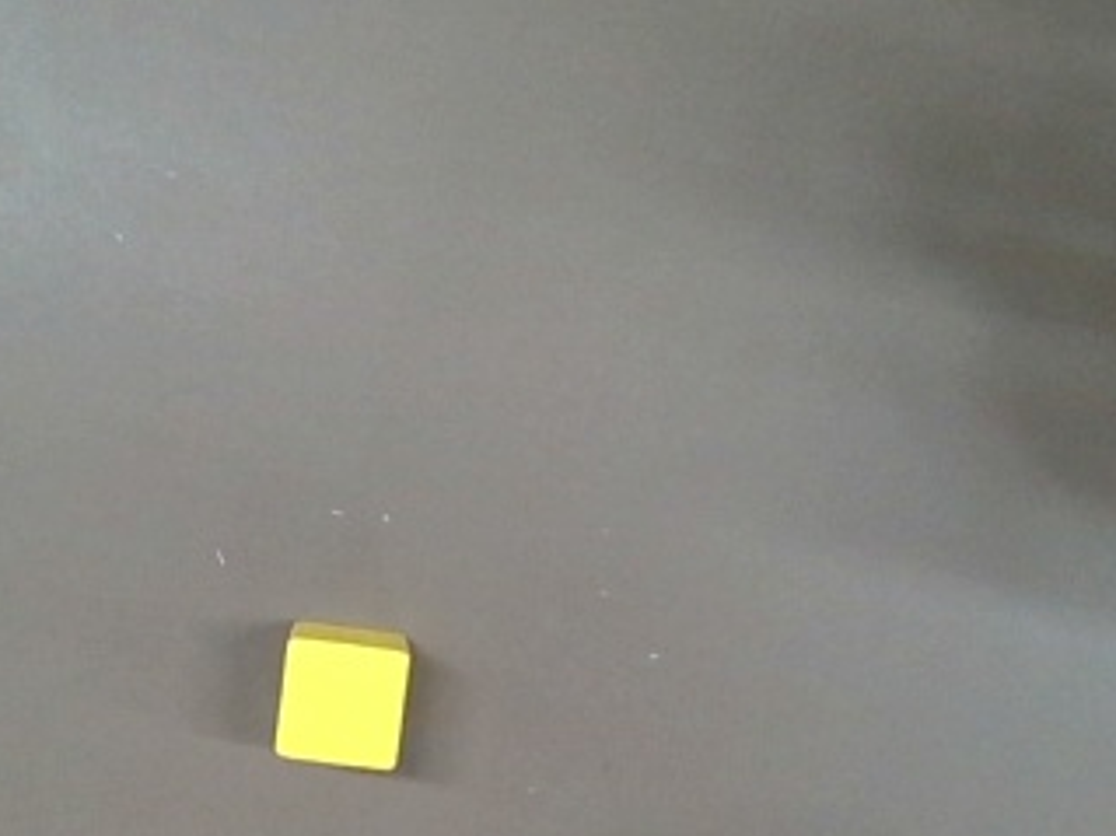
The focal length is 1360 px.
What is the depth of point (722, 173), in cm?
56.9
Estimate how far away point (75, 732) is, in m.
0.601
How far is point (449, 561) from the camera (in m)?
0.588
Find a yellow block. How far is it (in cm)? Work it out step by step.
Location: (341, 715)
Edge pixels: (285, 689), (403, 703)
Apparent span = sqrt((403 - 285)^2 + (703 - 689)^2) = 119 px
True span: about 4.7 cm
Distance = focal length * true span / apparent span = 1360 * 4.7 / 119 = 53.7 cm
